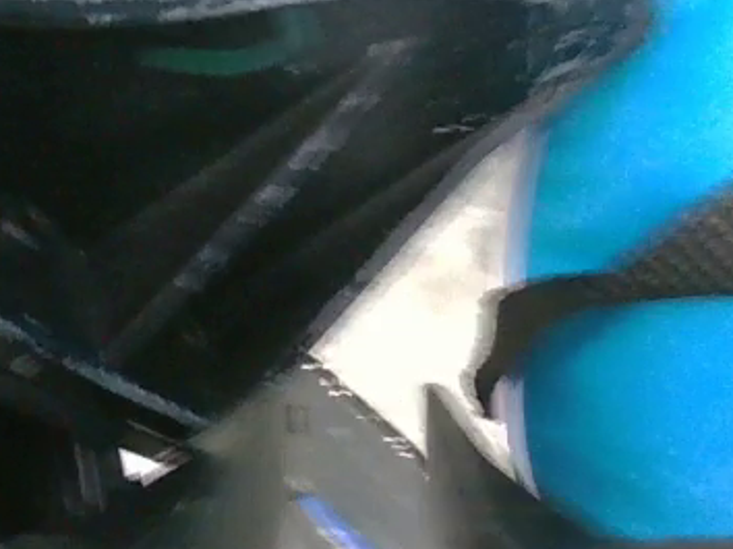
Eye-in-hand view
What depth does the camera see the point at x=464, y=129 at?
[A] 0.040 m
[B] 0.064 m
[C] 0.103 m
[C]
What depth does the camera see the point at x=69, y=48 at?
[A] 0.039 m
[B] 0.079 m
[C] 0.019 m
[B]
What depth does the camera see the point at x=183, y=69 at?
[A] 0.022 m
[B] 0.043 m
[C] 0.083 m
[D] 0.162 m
[C]
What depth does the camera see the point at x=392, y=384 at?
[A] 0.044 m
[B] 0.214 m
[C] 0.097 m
[B]
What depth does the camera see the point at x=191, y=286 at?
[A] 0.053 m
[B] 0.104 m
[B]
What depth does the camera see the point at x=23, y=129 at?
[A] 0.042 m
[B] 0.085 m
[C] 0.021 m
[B]
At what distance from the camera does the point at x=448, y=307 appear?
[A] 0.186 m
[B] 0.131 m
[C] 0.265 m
[A]
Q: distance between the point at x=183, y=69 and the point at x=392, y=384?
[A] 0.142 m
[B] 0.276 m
[A]
